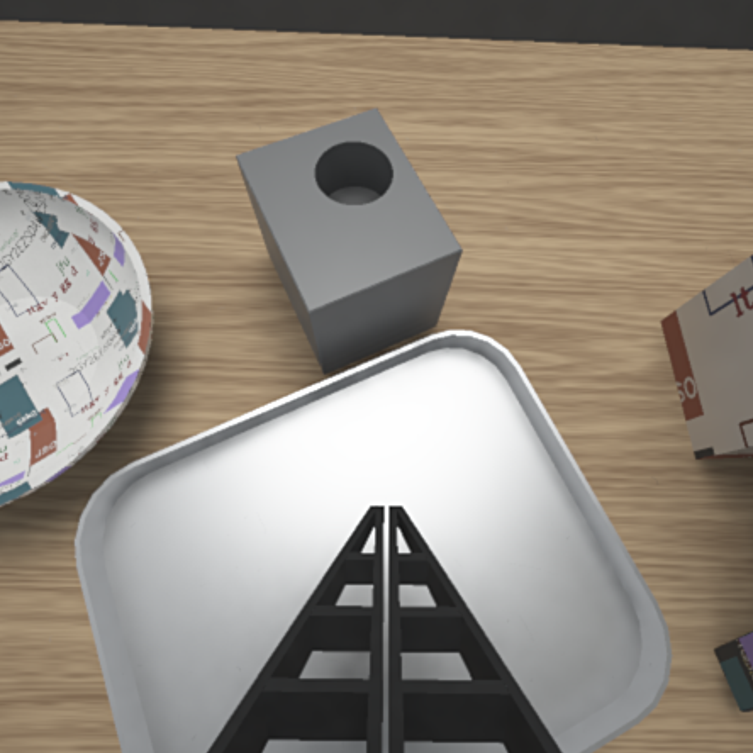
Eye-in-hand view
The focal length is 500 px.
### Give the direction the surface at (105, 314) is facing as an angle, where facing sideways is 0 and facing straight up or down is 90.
55°

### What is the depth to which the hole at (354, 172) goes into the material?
0.024 m

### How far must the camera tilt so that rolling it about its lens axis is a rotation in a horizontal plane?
18°

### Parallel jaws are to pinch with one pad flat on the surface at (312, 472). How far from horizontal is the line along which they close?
90°

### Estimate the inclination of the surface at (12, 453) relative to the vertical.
55°

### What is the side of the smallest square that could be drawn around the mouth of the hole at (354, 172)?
0.027 m

